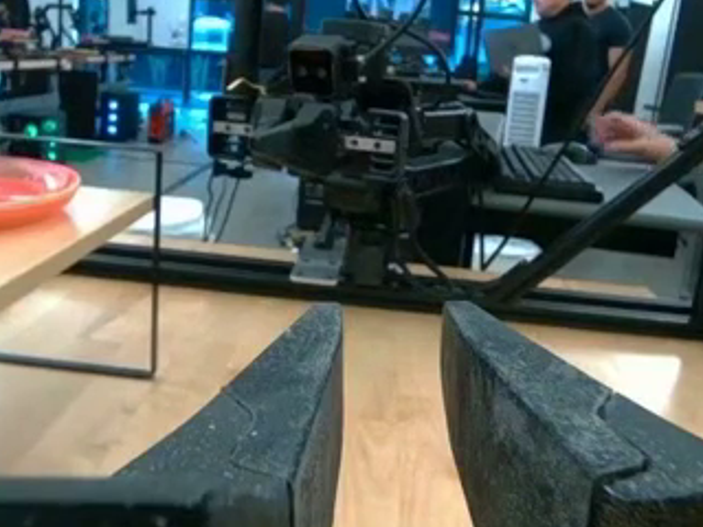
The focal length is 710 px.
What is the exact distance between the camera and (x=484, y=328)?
0.09m

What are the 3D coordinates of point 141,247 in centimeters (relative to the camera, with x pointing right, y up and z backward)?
(-24.1, 1.9, -80.9)

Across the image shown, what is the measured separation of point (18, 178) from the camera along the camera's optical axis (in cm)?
46.6

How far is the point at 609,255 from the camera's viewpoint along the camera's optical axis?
1.05 meters

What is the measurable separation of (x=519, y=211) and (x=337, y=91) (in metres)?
0.49

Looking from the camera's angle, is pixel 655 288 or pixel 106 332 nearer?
pixel 106 332

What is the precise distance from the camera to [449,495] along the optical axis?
44.8 cm

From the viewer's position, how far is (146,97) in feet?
16.46

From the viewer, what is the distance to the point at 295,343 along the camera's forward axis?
90mm

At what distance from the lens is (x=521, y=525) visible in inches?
2.96

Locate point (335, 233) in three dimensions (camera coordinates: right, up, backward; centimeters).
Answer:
(-2.1, 3.6, -84.8)

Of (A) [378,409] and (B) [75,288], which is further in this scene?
(B) [75,288]

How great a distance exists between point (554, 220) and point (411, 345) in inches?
17.94

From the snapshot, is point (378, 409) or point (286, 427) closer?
point (286, 427)

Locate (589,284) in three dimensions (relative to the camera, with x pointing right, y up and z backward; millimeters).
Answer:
(285, -24, -866)

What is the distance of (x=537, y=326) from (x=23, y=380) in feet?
1.60

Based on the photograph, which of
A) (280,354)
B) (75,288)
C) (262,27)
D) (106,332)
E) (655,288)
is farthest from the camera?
(262,27)

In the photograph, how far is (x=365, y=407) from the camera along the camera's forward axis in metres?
0.54

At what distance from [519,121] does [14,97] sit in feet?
10.98

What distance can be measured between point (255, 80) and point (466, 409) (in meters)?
1.12

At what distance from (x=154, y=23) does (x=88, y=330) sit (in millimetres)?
4760

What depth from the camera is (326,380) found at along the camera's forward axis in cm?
8.1

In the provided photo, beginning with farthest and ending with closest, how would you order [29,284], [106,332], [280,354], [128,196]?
1. [106,332]
2. [128,196]
3. [29,284]
4. [280,354]
